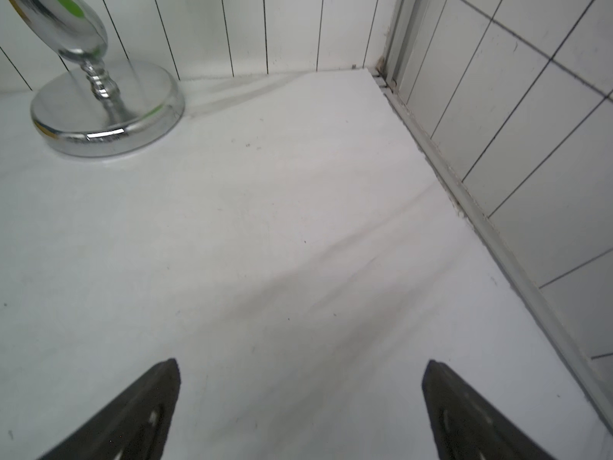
the stand near <108, 115> camera distance ... 261 millimetres.
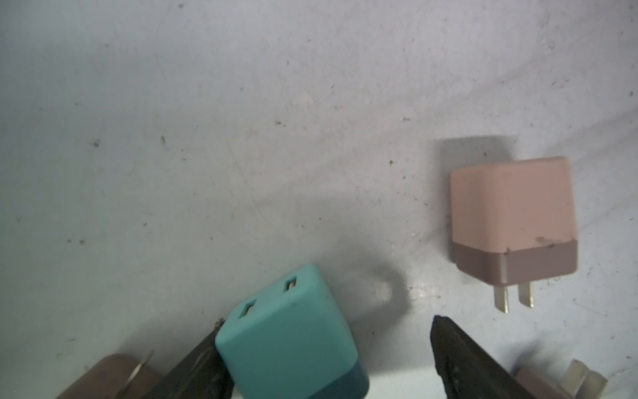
the pinkish-tan plug near <510, 213> camera distance ... 84 millimetres.
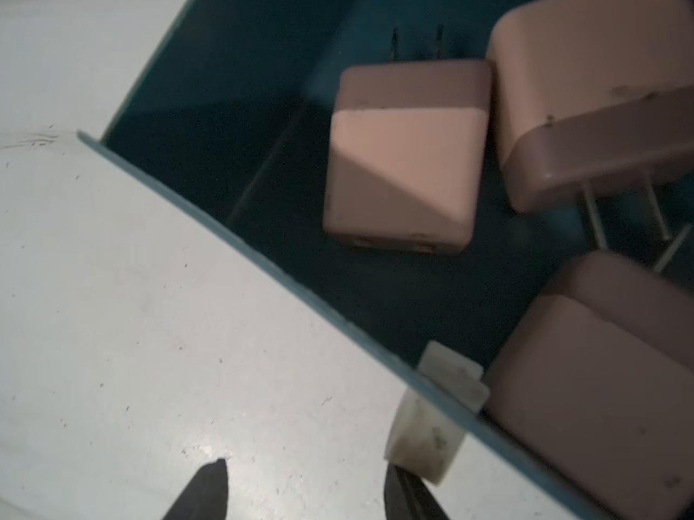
point <343, 386> camera distance ... 188 millimetres.
